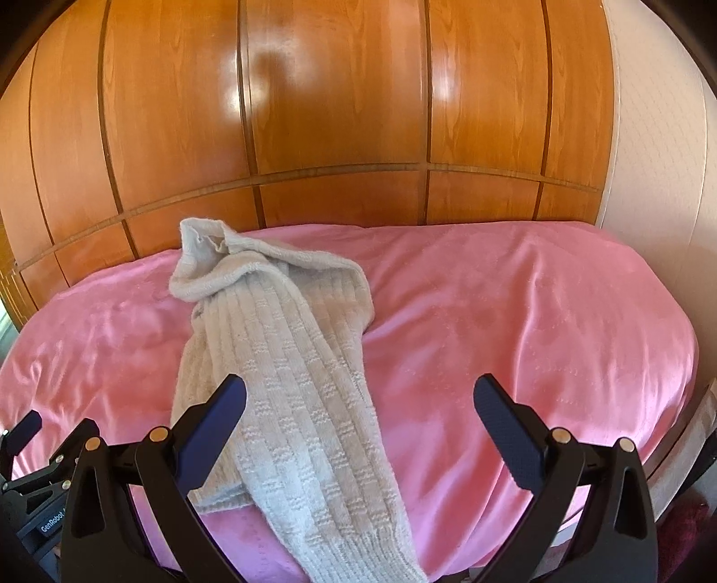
Prompt: What's the camera depth reading for pixel (483, 143) (cm)? Just the number.
Response: 57.8

Prompt: In this image, which is closer: pixel (160, 128) or pixel (507, 198)?
Response: pixel (160, 128)

Prompt: Measure pixel (213, 334) to pixel (507, 198), straight line. Give it in cm. Just the number.
Response: 80.1

Prompt: Given pixel (356, 258) and pixel (310, 263), return the one closer to the camera.
Response: pixel (310, 263)

Prompt: How far is pixel (213, 334) from me, looking through this camera (cm)? Just the number.
Response: 27.2

Prompt: What is the direct line distance between pixel (483, 143) and pixel (356, 258) (cm)? Just the number.
Response: 47.8

Prompt: Need depth of pixel (170, 171) from the camera. Give it in cm. Just the number.
Response: 50.8

